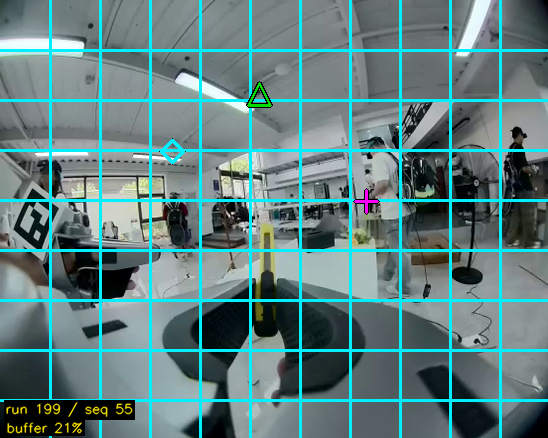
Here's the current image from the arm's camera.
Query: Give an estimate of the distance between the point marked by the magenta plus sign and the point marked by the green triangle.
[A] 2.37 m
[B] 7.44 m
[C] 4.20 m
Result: [A]
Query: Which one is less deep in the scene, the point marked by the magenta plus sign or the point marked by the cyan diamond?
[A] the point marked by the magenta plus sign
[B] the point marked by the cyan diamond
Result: [A]
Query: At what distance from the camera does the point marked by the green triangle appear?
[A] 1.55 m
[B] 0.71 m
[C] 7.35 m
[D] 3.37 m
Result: [A]
